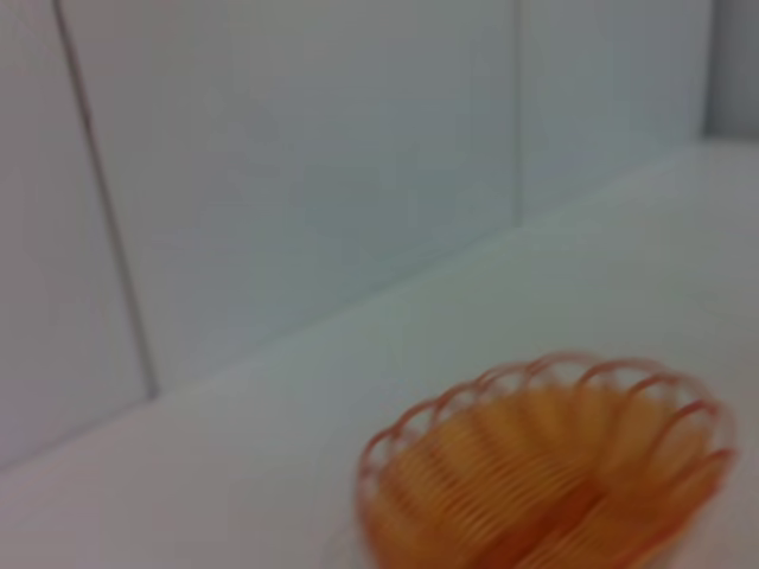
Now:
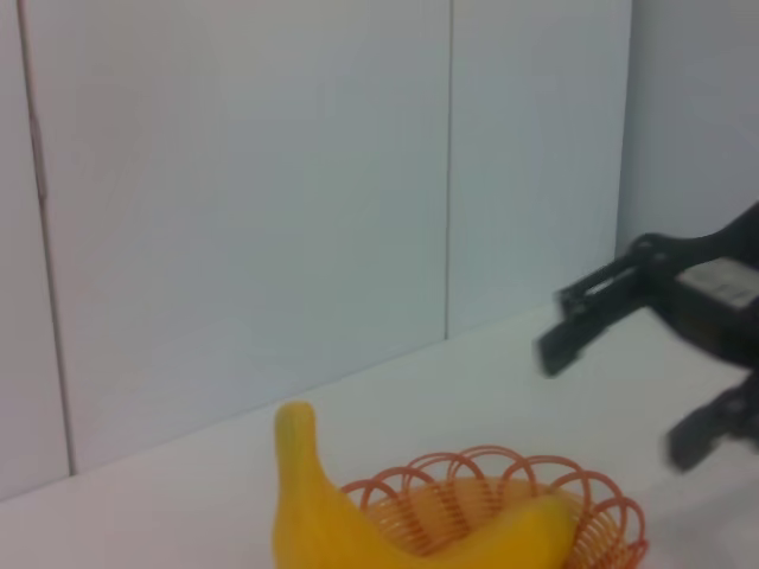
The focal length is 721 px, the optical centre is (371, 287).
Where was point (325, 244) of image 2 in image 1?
[374, 145]
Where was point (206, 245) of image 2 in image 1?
[250, 162]
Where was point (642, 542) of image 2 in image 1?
[731, 449]
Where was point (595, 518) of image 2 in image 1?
[678, 423]
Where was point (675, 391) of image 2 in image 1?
out of view
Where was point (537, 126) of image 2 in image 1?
out of view
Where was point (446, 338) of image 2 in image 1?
[512, 228]
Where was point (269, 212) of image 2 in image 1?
[312, 118]
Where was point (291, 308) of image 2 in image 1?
[345, 217]
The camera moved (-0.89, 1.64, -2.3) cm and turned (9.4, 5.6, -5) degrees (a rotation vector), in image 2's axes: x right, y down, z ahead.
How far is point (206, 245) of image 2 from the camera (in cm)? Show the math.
In image 1: (250, 162)
Lens distortion: small
Corrected for the turn = (250, 162) rotated by (-9.4, -5.6, 5) degrees = (185, 267)
Shift in y = 267 - 245 = 22 px
Pixels from centre = 267 - 287 = -20 px
Depth = (focal length · move down - pixels from centre · move ahead) / shift = (721 · 1.64 - (-20) · (-2.3)) / 22 = (1182.44 - 46) / 22 = 1136.44 / 22 = 51.7 cm
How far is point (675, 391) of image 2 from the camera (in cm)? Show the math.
In image 1: out of view, so can't triangulate
Depth ≈ 60.0 cm
